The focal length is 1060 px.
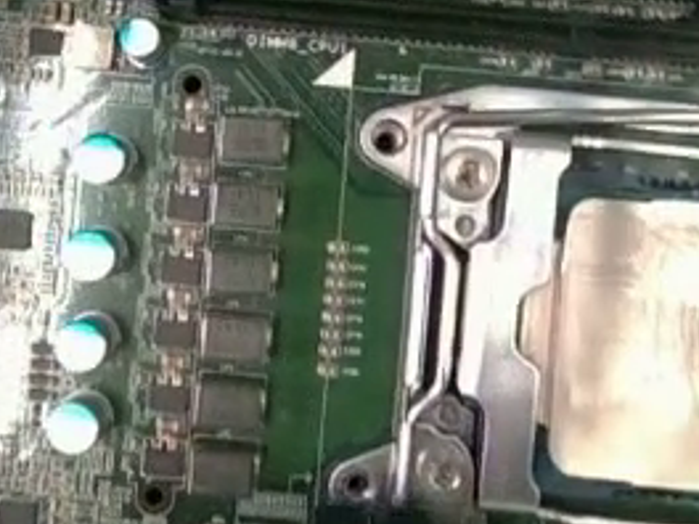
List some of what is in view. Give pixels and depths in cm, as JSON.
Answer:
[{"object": "cpu cover", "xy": [480, 292], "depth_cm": 16.5}]

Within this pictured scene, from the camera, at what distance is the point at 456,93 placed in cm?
16.8

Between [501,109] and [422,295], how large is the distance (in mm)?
32

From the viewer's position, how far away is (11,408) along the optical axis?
0.168 metres

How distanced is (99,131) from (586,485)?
94 mm

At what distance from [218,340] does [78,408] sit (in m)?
0.023

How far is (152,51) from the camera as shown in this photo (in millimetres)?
159

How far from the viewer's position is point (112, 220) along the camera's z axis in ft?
0.548

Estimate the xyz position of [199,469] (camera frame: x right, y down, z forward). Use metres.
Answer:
(-0.023, 0.031, 0.163)

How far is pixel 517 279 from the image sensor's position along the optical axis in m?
0.165

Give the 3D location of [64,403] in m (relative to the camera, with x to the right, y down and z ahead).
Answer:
(-0.043, 0.021, 0.160)

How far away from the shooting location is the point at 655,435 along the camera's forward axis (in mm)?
165

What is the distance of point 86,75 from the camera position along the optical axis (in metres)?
0.166

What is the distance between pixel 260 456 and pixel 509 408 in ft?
0.130

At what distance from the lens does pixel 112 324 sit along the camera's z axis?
16.7cm
